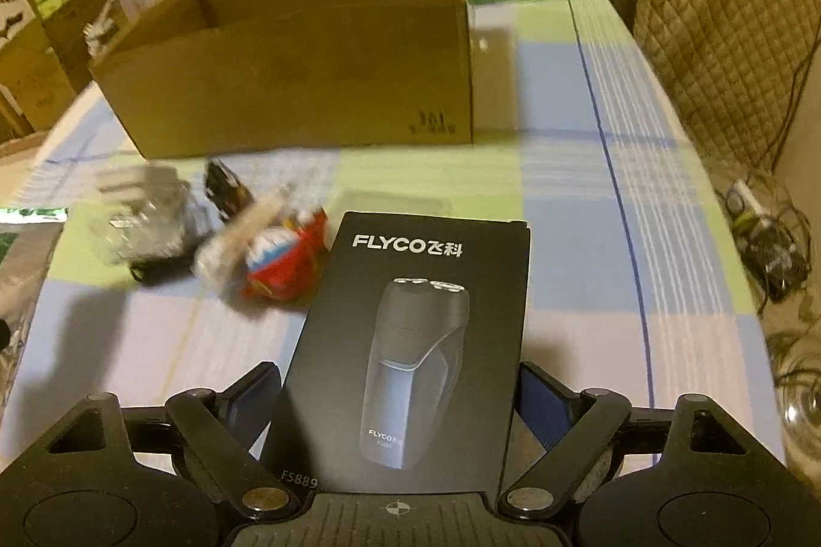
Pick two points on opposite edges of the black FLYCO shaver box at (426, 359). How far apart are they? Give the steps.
Physical size ≈ 6.8 cm
Endpoints: (297, 345), (517, 369)
Size in pixels = √((517 − 297)² + (369 − 345)²) = 221 px
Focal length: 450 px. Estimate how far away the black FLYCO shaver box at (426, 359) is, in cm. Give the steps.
Depth = focal length × physical size ÷ size in pixels = 450 × 6.8 ÷ 221 = 13.8 cm
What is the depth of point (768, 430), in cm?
18.6
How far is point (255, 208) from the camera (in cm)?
27.7
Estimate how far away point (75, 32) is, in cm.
94.8
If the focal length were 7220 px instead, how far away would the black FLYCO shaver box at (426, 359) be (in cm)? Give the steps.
Depth = focal length × physical size ÷ size in pixels = 7220 × 6.8 ÷ 221 = 222.2 cm
